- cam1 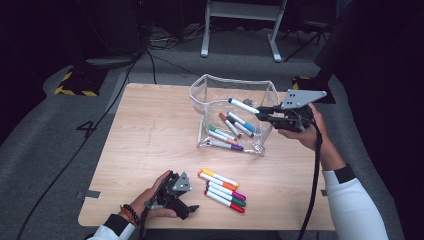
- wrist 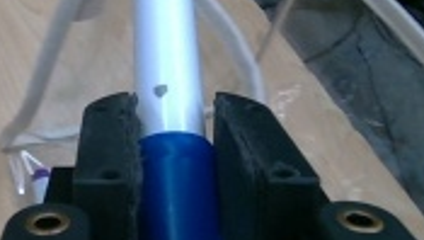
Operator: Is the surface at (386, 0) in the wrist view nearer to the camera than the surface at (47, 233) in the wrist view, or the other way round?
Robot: the surface at (47, 233) in the wrist view
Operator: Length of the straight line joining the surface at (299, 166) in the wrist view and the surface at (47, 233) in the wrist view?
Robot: about 3.8 centimetres
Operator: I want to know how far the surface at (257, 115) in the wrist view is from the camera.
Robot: about 10.1 centimetres
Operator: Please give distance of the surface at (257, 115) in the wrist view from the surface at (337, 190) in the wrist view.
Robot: about 38.4 centimetres
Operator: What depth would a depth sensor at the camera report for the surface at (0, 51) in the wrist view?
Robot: about 41.3 centimetres
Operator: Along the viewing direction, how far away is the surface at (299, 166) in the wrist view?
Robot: about 8.2 centimetres
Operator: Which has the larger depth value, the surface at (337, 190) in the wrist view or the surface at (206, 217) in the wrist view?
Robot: the surface at (337, 190) in the wrist view
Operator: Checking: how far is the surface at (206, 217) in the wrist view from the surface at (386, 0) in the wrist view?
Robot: about 20.4 centimetres
